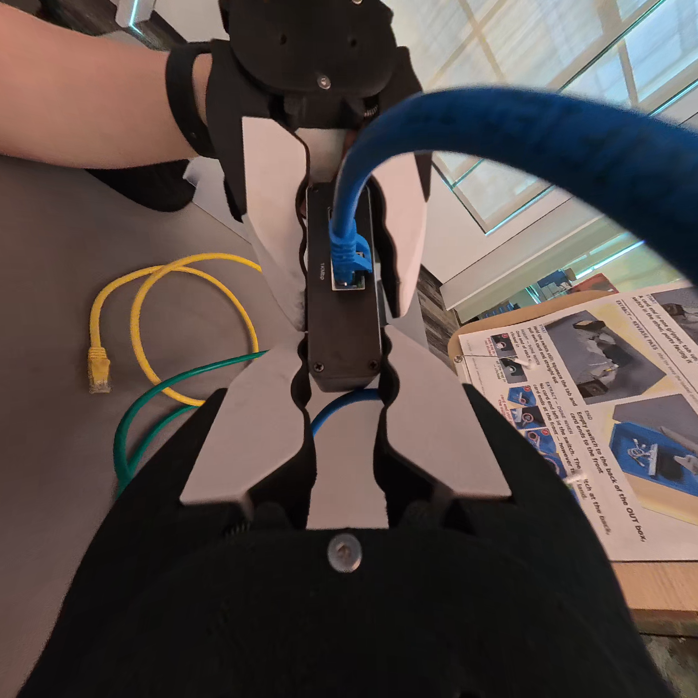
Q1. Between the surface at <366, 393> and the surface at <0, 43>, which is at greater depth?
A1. the surface at <0, 43>

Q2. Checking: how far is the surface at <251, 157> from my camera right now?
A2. 124mm

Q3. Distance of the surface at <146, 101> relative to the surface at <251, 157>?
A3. 172mm

